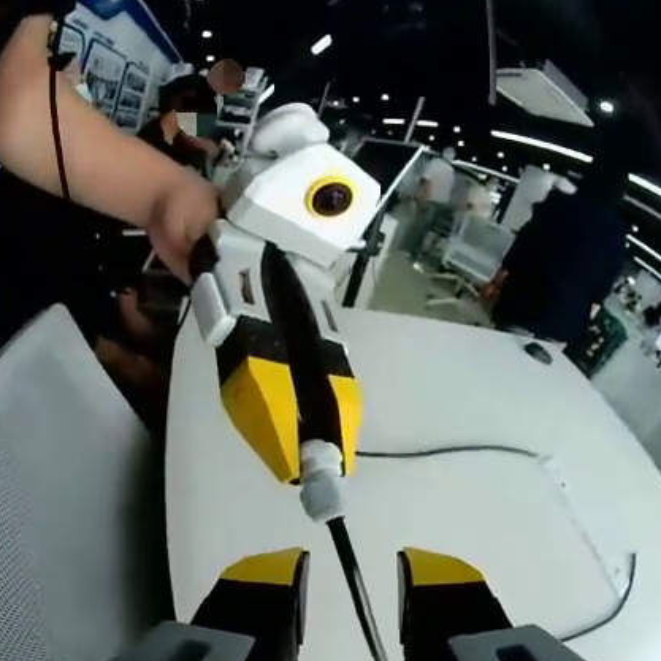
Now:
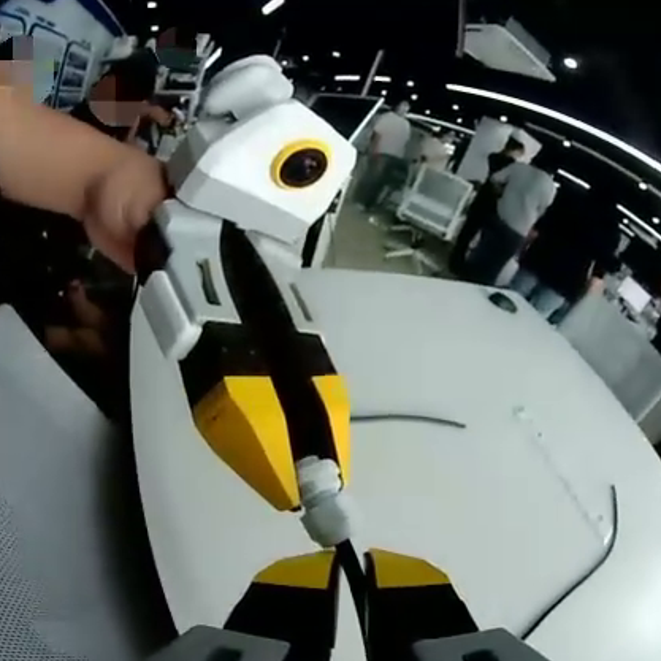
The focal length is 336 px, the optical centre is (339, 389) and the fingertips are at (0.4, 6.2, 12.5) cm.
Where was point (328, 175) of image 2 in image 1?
[354, 207]
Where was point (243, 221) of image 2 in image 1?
[282, 242]
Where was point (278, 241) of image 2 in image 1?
[312, 263]
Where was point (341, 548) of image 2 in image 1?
[334, 527]
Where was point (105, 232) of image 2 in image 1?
[166, 242]
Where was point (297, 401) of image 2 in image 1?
[310, 391]
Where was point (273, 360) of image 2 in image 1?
[294, 355]
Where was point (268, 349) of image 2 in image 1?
[292, 346]
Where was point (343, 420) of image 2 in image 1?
[352, 415]
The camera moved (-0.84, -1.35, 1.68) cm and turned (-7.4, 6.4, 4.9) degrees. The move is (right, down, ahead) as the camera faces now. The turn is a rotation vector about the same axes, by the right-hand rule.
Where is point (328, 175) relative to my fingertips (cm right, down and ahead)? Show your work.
In image 1: (354, 207)
Lens distortion: too large to triangulate
Estimated depth ≈ 13.6 cm
Right of the camera ≈ -0.5 cm
Down from the camera ≈ -10.2 cm
From the fingertips = (right, down, depth) − fingertips = (-0.5, -10.2, 13.6) − (0.4, 6.2, 12.5) = (-0.9, -16.4, 1.1) cm
Would closing now pinch that exact spot? no
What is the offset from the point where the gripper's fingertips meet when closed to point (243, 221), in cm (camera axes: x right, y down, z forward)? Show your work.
In image 1: (282, 242)
Lens distortion: too large to triangulate
Estimated depth ≈ 14.1 cm
Right of the camera ≈ -4.6 cm
Down from the camera ≈ -8.0 cm
From the fingertips = (right, down, depth) − fingertips = (-4.6, -8.0, 14.1) − (0.4, 6.2, 12.5) = (-5.0, -14.2, 1.6) cm
Would closing now pinch that exact spot? no
